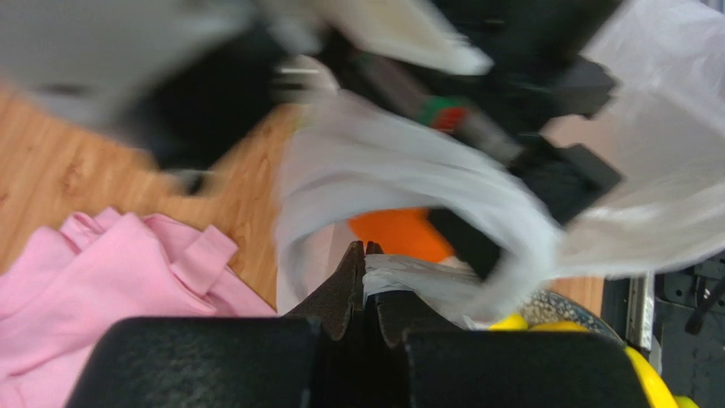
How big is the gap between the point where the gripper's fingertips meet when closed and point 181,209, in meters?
0.293

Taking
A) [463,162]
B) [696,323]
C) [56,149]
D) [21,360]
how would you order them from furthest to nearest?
[56,149], [696,323], [21,360], [463,162]

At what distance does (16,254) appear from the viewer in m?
0.361

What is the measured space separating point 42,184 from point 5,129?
3.06 inches

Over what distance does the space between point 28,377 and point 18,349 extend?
0.026 meters

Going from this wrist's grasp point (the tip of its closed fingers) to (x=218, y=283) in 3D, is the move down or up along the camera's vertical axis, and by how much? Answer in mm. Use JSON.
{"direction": "down", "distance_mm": 53}

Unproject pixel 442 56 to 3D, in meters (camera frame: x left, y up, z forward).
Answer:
(-0.016, 0.032, 0.079)

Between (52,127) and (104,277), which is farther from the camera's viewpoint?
(52,127)

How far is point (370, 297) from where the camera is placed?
3.53 inches

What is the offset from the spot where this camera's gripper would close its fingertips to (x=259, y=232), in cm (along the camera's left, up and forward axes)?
(10.8, -0.6, 22.0)

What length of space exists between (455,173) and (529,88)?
0.025m

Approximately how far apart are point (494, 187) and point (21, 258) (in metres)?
0.440

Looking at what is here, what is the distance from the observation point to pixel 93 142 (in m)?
0.387

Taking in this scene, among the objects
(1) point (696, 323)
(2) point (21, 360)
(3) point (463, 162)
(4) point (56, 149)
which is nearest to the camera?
(3) point (463, 162)

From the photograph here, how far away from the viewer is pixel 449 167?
8.7cm

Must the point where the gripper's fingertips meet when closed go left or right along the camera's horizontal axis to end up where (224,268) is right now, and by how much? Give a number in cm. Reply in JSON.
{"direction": "left", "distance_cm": 13.9}

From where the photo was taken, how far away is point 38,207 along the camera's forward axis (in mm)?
371

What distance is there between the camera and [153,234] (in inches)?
13.38

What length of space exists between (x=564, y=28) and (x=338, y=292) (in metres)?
0.085

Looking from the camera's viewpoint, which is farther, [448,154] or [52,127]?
[52,127]

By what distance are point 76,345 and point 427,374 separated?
0.408 metres

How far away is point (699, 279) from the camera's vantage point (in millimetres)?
356

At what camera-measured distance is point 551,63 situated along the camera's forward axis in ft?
0.306

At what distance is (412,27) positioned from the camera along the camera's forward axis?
8.0 centimetres

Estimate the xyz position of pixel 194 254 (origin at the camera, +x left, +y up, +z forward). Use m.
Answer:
(0.162, -0.044, 0.343)

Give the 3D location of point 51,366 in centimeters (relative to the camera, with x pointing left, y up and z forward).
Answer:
(27.5, -13.9, 31.7)

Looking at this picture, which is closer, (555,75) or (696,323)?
(555,75)
